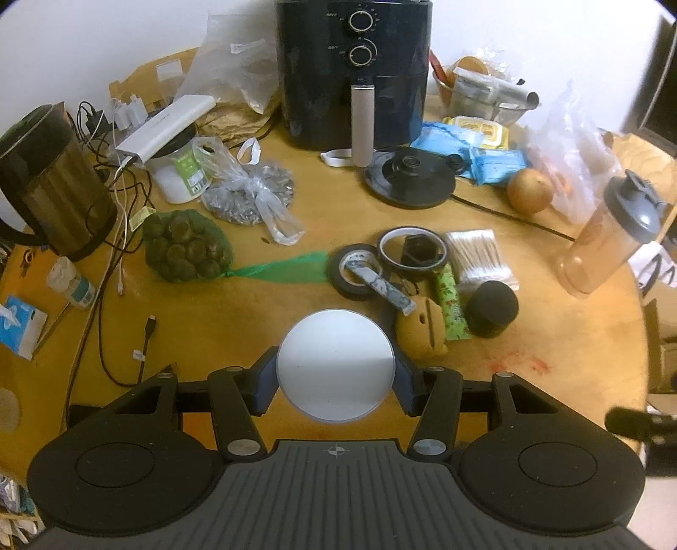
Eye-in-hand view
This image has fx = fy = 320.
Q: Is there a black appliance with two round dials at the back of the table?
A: Yes, a black appliance with two dials stands at the back of the table.
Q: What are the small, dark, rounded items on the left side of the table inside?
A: A green mesh bag
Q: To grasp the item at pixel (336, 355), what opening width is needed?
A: Around 4.7 cm across.
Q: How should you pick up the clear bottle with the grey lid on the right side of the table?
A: Grip it gently around the body and keep it upright, in case the lid is loose.
